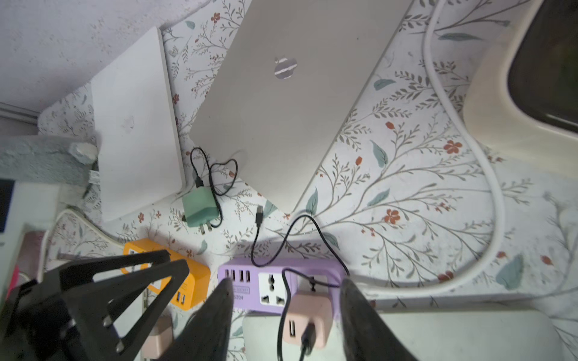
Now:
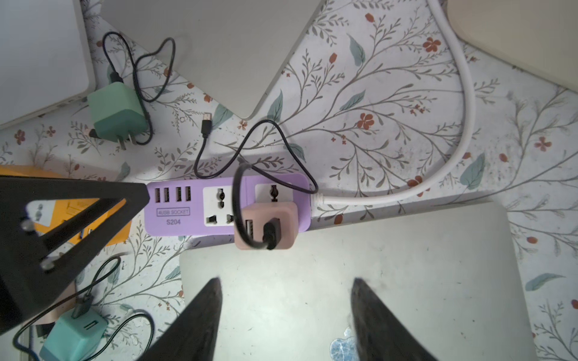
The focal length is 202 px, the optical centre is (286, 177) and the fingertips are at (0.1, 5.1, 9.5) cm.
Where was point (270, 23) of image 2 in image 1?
[305, 138]
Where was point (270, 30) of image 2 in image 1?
[305, 143]
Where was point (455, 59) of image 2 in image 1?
[478, 160]
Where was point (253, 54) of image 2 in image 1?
[292, 163]
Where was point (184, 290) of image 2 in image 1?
[245, 347]
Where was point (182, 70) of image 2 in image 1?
[242, 175]
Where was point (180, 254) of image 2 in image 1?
[242, 317]
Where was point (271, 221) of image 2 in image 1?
[308, 326]
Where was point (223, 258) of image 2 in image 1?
[273, 328]
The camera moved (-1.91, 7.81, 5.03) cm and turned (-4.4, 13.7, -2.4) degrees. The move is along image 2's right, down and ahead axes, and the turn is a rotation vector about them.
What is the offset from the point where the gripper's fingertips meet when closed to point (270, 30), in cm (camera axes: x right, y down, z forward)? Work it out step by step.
Match in image 1: (305, 143)
Lens distortion: small
Corrected for the turn = (305, 143) rotated by (4.4, -13.7, 2.4) degrees = (258, 126)
Parallax in y = 126 - 30 = 96 px
Pixels from centre = 126 - 177 = -51 px
Depth = (focal length * move down - pixels from centre * move ahead) / parallax = (202 * 7.81 - (-51) * 5.03) / 96 = (1577.62 - (-256.53)) / 96 = 1834.15 / 96 = 19.1 cm
Right of the camera ≈ -1.5 cm
Down from the camera ≈ -12.9 cm
Offset = (right, down, depth) - fingertips = (-1.5, -12.9, 19.1) - (0.1, 5.1, 9.5) = (-1.6, -18.0, 9.6) cm
Would closing now pinch that exact spot? no
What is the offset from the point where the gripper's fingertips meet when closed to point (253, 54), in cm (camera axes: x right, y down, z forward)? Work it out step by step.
Match in image 1: (292, 163)
Lens distortion: small, but non-square pixels can throw off triangulation
Depth by eye ≈ 20.4 cm
Right of the camera ≈ -3.4 cm
Down from the camera ≈ -11.5 cm
Offset = (right, down, depth) - fingertips = (-3.4, -11.5, 20.4) - (0.1, 5.1, 9.5) = (-3.5, -16.6, 10.9) cm
Would closing now pinch that exact spot? no
